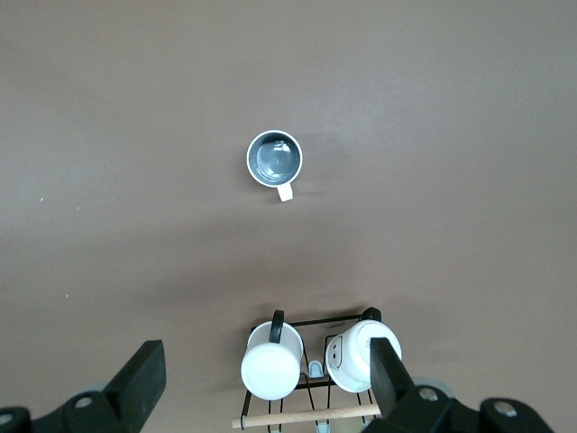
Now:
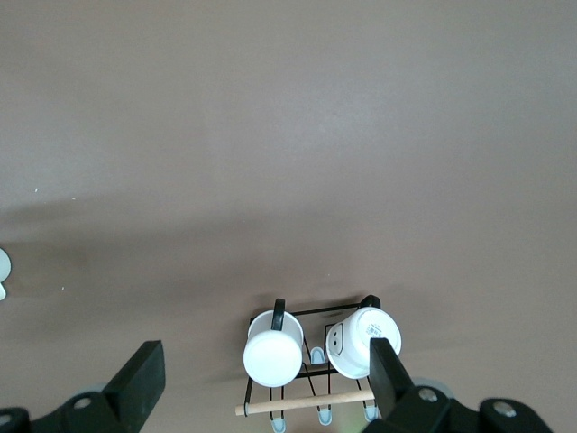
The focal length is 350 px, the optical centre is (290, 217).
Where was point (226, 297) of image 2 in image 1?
[226, 306]
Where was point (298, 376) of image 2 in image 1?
[298, 387]
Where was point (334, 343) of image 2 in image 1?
[334, 356]
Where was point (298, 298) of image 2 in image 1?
[299, 308]
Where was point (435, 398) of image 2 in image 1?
on the gripper
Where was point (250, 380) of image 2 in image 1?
[248, 392]
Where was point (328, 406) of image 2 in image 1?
[326, 421]
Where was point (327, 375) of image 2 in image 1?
[327, 387]
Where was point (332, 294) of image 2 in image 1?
[333, 305]
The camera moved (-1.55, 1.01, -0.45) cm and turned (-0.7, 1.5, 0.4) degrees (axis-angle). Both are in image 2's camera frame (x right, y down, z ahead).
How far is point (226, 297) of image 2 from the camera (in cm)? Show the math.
In image 1: (226, 306)
Lens distortion: small
Without the rotation = (226, 306) rotated by (0.7, -1.5, -0.4) degrees = (217, 302)
Disparity in x = 217 − 226 = -9 px, too small to triangulate
Depth by eye ≈ 64.8 cm
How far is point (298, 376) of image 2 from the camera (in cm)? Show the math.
In image 1: (298, 387)
Lens distortion: small
Without the rotation = (298, 387) rotated by (0.7, -1.5, -0.4) degrees = (290, 382)
Disparity in x = 290 − 298 = -8 px, too small to triangulate
Depth by eye ≈ 64.3 cm
